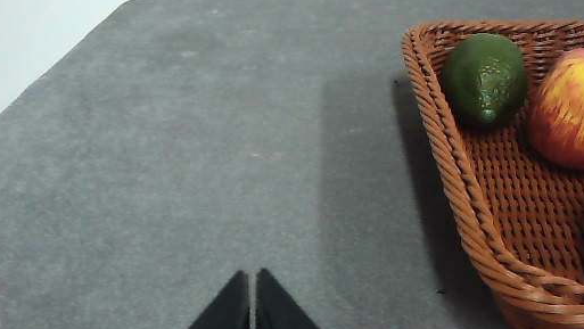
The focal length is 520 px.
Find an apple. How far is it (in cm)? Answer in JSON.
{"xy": [569, 106], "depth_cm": 29.7}
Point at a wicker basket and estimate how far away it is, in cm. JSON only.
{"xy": [521, 206], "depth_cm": 30.1}
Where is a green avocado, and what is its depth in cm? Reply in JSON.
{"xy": [484, 70], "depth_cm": 34.6}
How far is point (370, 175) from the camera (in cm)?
34.8
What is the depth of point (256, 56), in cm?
52.8
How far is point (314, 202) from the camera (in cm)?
32.8
